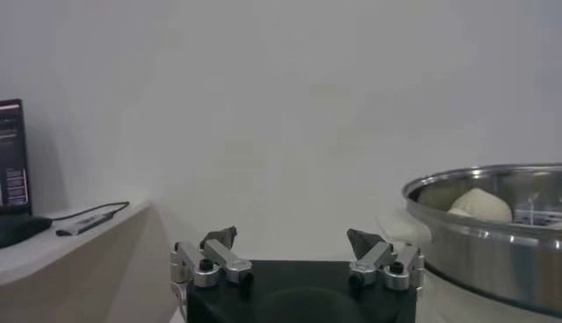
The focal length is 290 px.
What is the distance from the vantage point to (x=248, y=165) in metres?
0.672

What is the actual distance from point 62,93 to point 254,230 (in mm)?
545

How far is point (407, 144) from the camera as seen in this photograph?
0.661 meters

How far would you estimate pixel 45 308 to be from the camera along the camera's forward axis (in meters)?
0.725

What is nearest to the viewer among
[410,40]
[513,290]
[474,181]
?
[513,290]

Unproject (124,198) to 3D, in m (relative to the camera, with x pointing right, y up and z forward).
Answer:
(-0.379, -0.086, 0.687)

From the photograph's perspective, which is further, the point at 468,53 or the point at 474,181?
the point at 468,53

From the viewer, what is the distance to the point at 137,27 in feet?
2.084

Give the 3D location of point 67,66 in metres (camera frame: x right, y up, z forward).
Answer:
(-0.490, 0.220, 0.651)

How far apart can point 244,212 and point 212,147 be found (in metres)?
0.172

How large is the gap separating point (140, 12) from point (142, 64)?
4.36 inches

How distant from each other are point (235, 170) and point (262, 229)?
15.5 centimetres

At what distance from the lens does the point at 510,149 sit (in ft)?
2.143

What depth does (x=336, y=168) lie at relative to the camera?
0.671 metres

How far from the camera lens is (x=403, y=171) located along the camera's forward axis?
0.670 m

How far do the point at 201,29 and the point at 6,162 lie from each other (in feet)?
1.628

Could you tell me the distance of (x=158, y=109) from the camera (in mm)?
658

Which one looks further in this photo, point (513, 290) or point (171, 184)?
point (171, 184)

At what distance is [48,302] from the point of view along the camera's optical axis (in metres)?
0.724

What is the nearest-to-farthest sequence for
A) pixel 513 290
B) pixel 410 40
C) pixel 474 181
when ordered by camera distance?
pixel 513 290 → pixel 474 181 → pixel 410 40

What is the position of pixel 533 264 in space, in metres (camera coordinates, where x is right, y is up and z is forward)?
(0.196, -0.079, 0.223)

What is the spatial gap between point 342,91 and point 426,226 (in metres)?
0.414

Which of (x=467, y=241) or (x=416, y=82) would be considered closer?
(x=467, y=241)
